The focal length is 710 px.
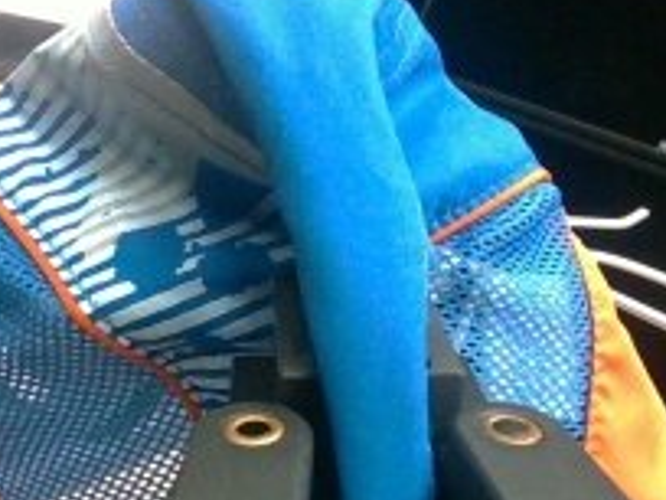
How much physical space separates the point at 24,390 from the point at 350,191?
0.060 m

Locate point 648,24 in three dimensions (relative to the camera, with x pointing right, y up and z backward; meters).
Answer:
(0.519, 0.372, -1.244)

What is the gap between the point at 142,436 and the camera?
0.102m

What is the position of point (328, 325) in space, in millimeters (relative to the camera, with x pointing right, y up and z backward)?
(-1, -9, -81)

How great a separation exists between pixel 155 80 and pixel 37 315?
4.1cm

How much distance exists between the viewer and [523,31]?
1.356 metres

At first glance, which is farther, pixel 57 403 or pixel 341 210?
pixel 57 403

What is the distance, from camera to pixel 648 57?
4.087 feet

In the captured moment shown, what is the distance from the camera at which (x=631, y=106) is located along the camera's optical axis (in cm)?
126.2

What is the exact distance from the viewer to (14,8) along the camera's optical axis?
4.694 feet

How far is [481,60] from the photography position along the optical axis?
140.1 cm

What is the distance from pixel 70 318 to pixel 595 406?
3.22 inches

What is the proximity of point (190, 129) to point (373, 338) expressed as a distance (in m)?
0.052

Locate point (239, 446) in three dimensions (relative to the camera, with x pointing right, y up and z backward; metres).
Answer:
(-0.009, -0.020, -0.070)

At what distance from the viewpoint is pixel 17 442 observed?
0.338 ft

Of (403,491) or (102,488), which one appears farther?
(102,488)

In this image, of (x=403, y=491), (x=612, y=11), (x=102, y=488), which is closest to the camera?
(x=403, y=491)

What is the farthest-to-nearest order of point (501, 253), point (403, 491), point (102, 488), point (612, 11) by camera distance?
point (612, 11), point (501, 253), point (102, 488), point (403, 491)

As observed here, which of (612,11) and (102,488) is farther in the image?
(612,11)

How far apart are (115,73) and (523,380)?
0.267 feet

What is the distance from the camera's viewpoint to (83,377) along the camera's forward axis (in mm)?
104

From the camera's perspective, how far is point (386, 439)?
76mm

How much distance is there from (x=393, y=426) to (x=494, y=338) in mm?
42
